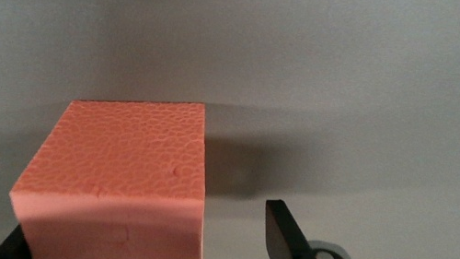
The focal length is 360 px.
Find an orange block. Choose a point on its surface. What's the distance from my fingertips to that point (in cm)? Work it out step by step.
Where the fingertips would meet: pixel (161, 208), depth ≈ 16.4 cm
Orange block: pixel (108, 197), depth ≈ 10.8 cm
Ahead = object depth - fingertip depth = 10.8 - 16.4 = -5.6 cm
Right of the fingertips ≈ -1.3 cm
Down from the fingertips ≈ -2.4 cm
Total distance = sqrt(ahead^2 + right^2 + down^2) = sqrt((-5.6)^2 + (-1.3)^2 + (-2.4)^2) = 6.2 cm
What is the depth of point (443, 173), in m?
0.165
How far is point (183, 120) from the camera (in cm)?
14.6
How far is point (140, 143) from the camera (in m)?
0.131
